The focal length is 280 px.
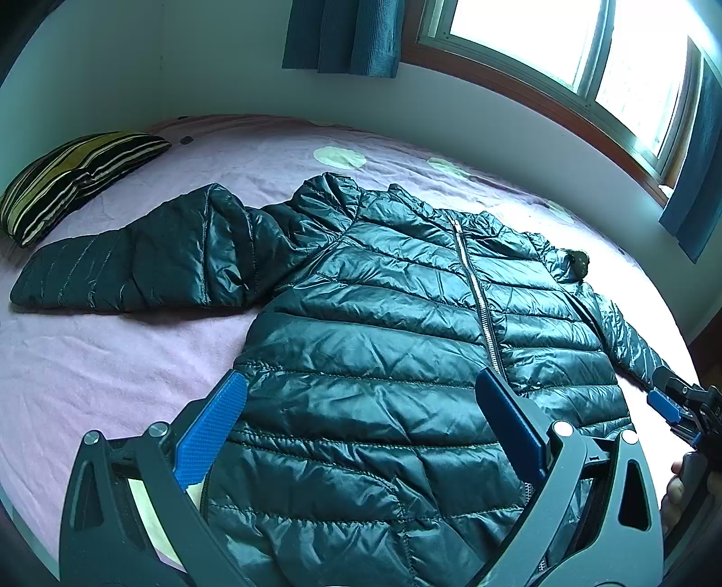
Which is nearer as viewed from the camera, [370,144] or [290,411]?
[290,411]

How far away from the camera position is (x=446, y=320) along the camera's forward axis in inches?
9.59

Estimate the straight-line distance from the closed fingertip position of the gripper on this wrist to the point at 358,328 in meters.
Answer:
0.079

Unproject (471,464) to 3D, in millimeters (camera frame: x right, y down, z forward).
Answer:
(69, 111, 144)

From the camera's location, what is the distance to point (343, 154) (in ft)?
1.688

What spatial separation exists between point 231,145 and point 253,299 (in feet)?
1.425

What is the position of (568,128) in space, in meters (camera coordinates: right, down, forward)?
(0.591, -0.465, 0.537)

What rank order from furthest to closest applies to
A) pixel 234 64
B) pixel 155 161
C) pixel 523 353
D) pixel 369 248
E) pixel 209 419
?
pixel 234 64 → pixel 155 161 → pixel 369 248 → pixel 523 353 → pixel 209 419

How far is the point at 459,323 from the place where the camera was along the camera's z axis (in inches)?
9.76

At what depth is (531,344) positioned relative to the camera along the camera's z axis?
249 millimetres

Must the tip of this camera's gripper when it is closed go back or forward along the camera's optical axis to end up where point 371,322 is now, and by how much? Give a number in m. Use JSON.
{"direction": "forward", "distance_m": 0.092}

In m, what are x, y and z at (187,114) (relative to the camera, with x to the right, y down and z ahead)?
(-0.572, -0.573, 0.647)

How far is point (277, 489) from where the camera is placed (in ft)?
0.390

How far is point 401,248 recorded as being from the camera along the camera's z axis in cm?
31.8

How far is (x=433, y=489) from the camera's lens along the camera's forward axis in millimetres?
130

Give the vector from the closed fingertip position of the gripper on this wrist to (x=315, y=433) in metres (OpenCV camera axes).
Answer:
(-0.027, 0.047, 0.015)

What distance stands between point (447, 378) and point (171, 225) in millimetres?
289

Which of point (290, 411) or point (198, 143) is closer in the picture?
point (290, 411)

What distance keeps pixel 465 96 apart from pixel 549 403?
0.720 metres

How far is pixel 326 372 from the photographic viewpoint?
17.8cm

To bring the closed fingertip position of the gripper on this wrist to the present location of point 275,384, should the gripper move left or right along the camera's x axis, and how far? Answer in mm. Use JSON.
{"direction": "left", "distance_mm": 54}

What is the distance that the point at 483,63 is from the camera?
0.499m

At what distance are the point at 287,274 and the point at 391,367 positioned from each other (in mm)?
120

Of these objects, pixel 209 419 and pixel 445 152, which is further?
pixel 445 152

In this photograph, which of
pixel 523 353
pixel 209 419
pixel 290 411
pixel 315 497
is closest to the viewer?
pixel 209 419

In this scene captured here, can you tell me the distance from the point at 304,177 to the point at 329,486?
16.71 inches

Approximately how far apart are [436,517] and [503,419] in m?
0.097
